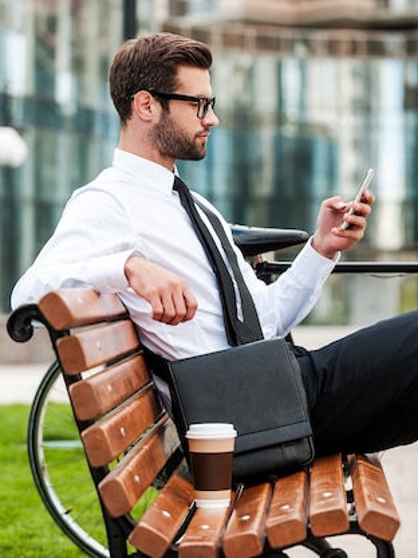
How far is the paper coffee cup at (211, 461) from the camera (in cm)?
244.3
